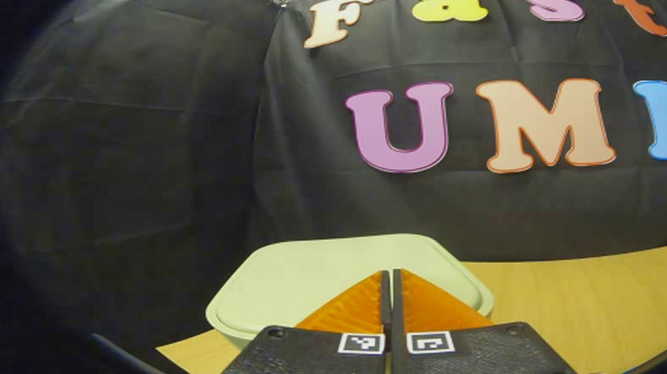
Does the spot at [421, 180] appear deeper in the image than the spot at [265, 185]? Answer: no
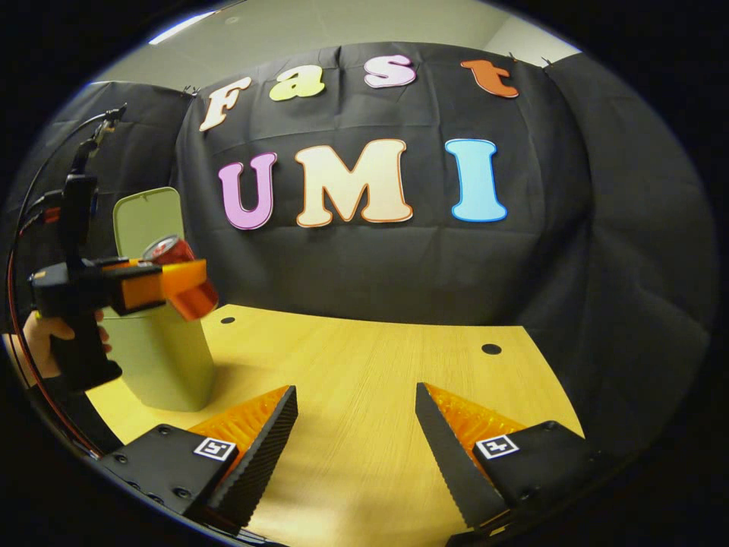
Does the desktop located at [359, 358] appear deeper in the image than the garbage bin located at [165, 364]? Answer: yes
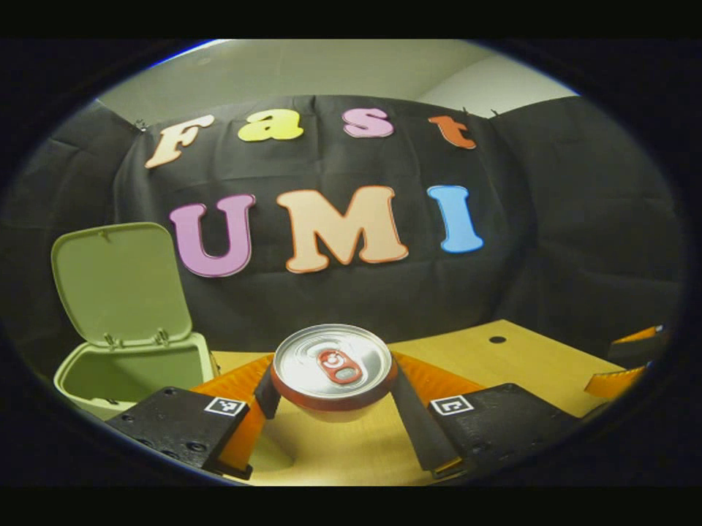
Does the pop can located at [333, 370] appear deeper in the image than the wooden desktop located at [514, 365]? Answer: no
